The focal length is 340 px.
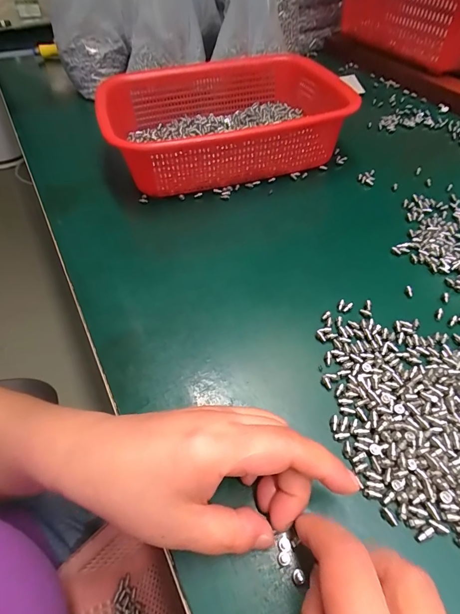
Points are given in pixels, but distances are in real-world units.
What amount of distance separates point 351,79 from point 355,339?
21.21 inches

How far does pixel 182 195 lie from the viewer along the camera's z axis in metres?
0.387

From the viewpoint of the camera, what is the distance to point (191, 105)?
48.4 centimetres

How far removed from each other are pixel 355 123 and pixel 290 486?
0.495 m

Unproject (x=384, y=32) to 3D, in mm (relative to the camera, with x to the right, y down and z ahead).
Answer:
(254, -451, 553)

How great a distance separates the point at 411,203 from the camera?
0.364 m

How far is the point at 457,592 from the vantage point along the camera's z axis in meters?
0.172

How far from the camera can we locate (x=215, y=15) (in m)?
0.649

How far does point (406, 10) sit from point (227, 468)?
2.321 ft

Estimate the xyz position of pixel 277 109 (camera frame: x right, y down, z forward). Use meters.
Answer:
(0.064, -0.264, 0.450)

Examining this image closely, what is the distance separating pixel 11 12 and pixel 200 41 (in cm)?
69.3

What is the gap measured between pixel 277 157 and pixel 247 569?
1.218 ft

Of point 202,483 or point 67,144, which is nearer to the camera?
point 202,483

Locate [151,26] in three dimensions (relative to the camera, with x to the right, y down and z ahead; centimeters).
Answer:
(-11.5, -41.1, 49.3)

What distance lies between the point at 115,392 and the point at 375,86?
630mm

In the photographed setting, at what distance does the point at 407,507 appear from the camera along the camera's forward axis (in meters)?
0.190

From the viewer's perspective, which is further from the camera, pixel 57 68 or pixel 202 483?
pixel 57 68

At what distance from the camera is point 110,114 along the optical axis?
45.6cm

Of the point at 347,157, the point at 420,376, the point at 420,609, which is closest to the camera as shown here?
the point at 420,609

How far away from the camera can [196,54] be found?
522 millimetres

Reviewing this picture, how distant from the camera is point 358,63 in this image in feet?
2.080

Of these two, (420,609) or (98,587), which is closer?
(420,609)

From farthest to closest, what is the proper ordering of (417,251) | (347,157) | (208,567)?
(347,157) → (417,251) → (208,567)
